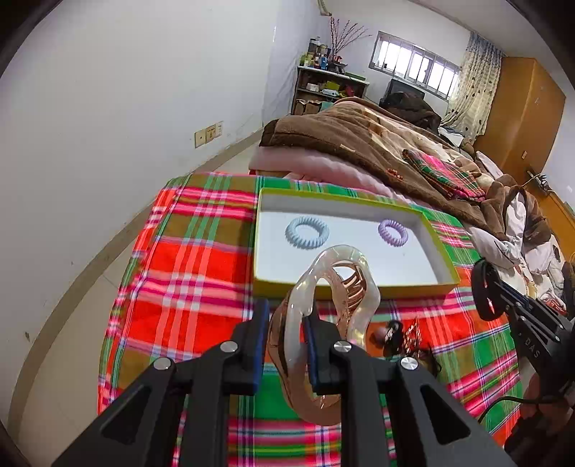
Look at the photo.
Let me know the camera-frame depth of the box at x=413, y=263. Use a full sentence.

The camera's distance to the box at x=413, y=263 comes out to 28.4 centimetres.

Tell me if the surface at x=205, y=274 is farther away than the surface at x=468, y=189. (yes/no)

No.

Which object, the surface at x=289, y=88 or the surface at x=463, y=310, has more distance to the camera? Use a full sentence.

Out of the surface at x=289, y=88 and the surface at x=463, y=310, the one further from the camera is the surface at x=289, y=88.

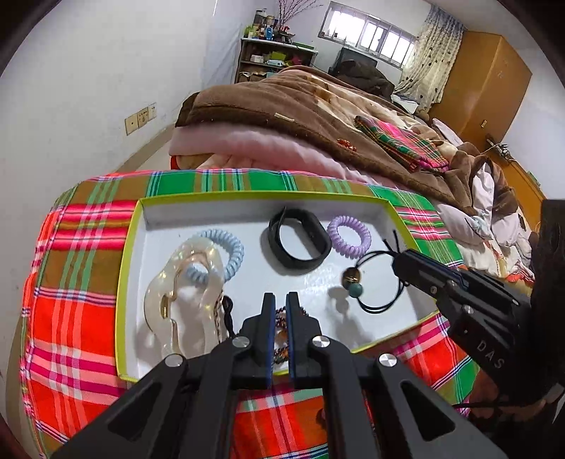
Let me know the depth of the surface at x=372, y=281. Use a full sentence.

The camera's distance to the surface at x=372, y=281 comes out to 20.3 centimetres.

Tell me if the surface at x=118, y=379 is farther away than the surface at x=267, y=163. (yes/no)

No.

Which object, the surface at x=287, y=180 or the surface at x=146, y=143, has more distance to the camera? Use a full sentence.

Out of the surface at x=287, y=180 and the surface at x=146, y=143, the one further from the camera is the surface at x=146, y=143.

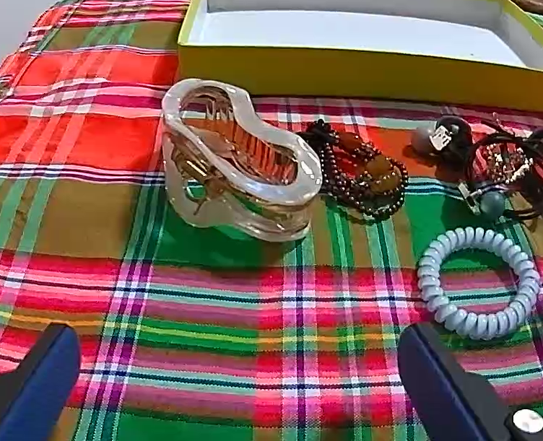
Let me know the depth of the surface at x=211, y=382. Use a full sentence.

The camera's distance to the surface at x=211, y=382 comes out to 14.0 centimetres.

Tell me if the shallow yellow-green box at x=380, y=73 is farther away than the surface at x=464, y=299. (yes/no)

Yes.

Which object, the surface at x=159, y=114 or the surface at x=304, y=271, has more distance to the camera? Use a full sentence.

Out of the surface at x=159, y=114 and the surface at x=304, y=271, the one further from the camera is the surface at x=159, y=114.

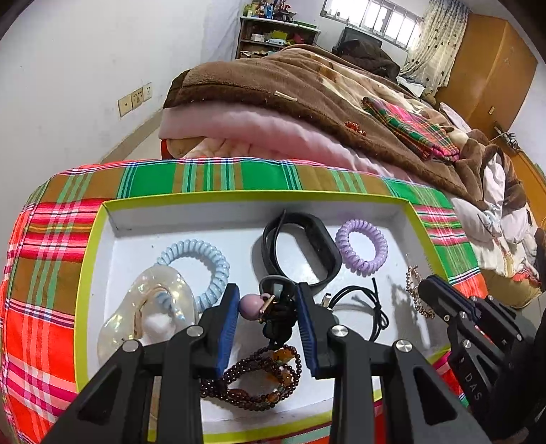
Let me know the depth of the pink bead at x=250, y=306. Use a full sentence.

The camera's distance to the pink bead at x=250, y=306 comes out to 10.9 centimetres.

